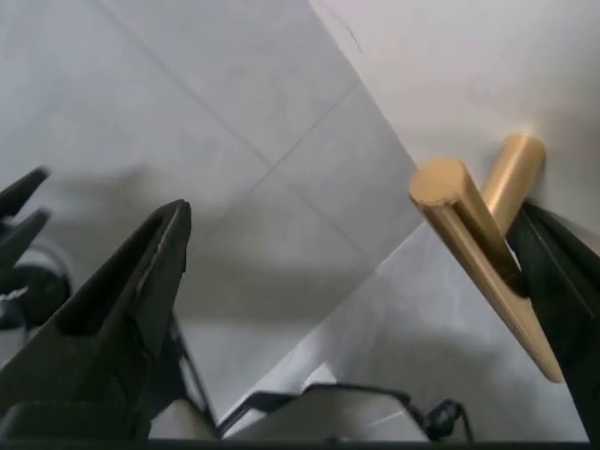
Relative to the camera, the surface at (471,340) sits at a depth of 0.743 m.
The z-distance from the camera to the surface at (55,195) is 0.569 m.
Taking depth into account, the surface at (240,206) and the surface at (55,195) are 0.258 m apart.
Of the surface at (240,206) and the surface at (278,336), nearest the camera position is the surface at (240,206).
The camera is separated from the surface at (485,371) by 0.704 m.
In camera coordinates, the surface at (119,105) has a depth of 0.519 m.
